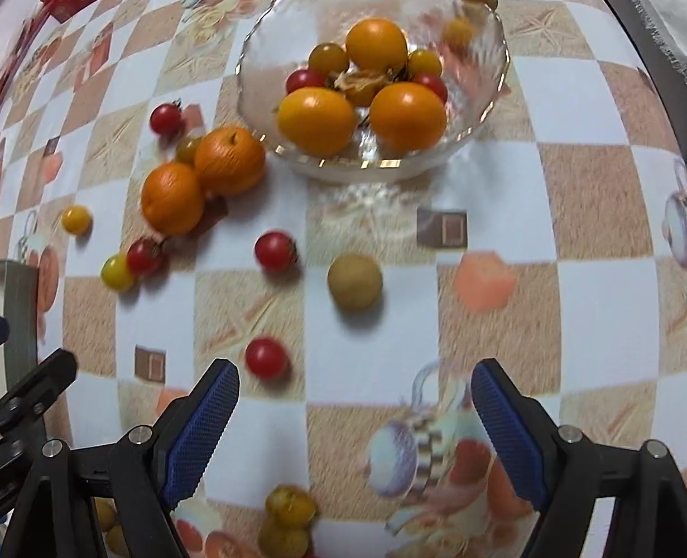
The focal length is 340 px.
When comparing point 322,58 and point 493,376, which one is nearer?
point 493,376

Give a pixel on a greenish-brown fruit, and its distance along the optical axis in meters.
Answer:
[355, 282], 0.141 meters

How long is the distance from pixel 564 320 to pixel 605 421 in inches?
2.43

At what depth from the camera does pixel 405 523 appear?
0.14m

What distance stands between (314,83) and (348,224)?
0.251 ft

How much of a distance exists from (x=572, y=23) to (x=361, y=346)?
0.856ft

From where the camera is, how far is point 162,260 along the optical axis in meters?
0.18

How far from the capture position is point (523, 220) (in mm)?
151

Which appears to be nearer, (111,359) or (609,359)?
(609,359)

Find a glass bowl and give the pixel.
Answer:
(273, 26)

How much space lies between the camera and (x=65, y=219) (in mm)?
176

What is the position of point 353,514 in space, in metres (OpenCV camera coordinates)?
(0.004, 0.120, 0.146)

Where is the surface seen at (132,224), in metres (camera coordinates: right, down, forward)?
(-0.134, -0.034, 0.186)

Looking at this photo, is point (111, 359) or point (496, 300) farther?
point (111, 359)

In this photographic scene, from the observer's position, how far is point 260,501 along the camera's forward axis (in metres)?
0.15

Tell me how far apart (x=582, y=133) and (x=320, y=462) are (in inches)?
8.90

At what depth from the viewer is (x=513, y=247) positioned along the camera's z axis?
15.1 cm

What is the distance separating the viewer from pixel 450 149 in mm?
119

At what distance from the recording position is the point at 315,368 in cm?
15.9
